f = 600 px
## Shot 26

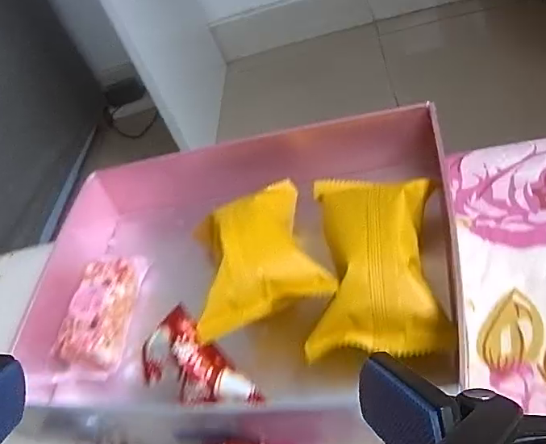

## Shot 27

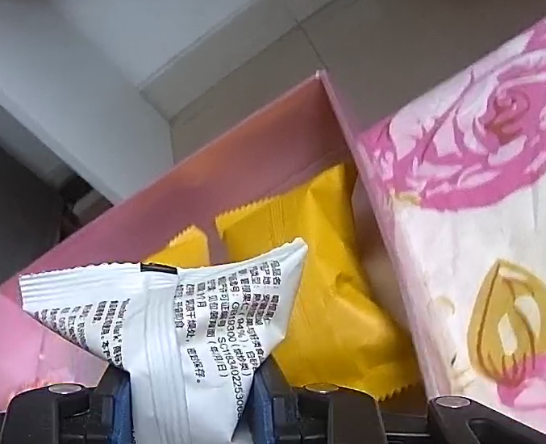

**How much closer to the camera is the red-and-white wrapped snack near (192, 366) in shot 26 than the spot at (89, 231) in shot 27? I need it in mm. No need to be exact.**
46mm

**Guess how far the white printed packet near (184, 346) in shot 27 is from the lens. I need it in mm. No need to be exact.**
122mm

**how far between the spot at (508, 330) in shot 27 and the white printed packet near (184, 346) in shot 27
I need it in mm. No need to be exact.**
132mm

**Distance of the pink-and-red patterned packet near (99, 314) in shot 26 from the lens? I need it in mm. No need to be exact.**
350mm

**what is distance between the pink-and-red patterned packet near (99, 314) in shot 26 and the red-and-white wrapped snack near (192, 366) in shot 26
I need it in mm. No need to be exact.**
91mm

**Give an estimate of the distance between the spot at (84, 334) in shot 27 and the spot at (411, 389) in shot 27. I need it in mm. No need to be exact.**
116mm

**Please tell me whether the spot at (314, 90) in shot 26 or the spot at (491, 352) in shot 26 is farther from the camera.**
the spot at (314, 90) in shot 26

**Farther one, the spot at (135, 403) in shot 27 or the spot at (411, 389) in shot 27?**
the spot at (411, 389) in shot 27

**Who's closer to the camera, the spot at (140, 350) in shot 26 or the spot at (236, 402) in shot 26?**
the spot at (236, 402) in shot 26

